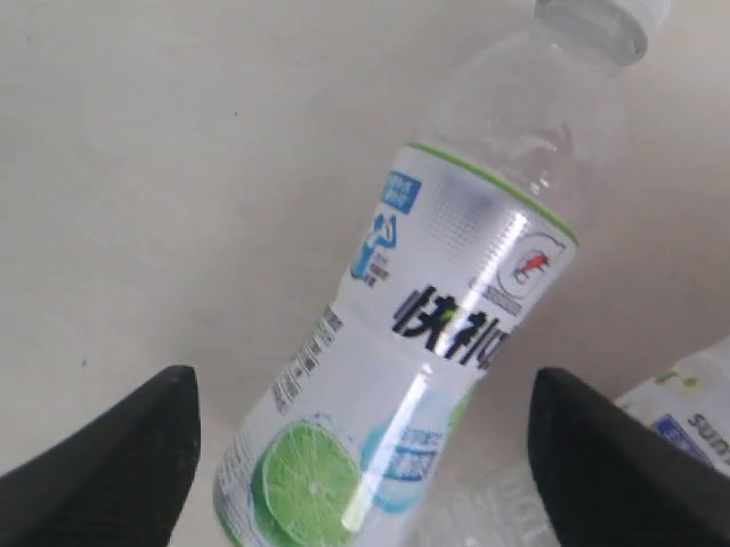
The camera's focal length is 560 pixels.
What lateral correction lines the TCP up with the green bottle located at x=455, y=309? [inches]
right by 1.1 in

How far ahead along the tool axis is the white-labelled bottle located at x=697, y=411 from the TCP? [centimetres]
~3.5 cm

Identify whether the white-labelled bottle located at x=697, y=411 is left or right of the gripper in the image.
right

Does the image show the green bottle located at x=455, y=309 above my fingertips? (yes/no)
yes

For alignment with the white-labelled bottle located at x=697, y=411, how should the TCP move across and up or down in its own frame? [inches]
right by 3.8 in / down by 1.1 in

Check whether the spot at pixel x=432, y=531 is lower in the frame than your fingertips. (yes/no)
yes

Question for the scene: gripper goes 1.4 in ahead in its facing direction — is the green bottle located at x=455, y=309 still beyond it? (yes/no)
yes

